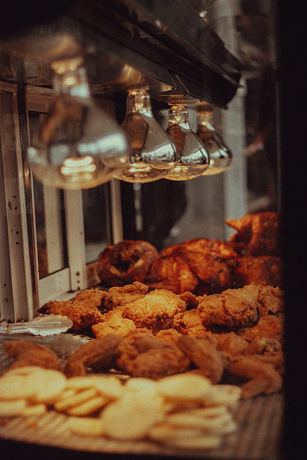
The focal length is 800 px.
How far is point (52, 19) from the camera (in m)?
0.87
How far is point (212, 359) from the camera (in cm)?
105.2
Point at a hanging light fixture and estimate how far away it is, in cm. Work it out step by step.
Position in the image: (76, 135)
Edge pixels: (70, 59), (81, 187)
Apparent size = √((81 - 70)² + (187 - 59)²) = 128 px
Real size ≈ 15.0 cm
Depth = focal length · real size / apparent size = 800 · 15.0 / 128 = 93.8 cm
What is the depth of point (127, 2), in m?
0.94
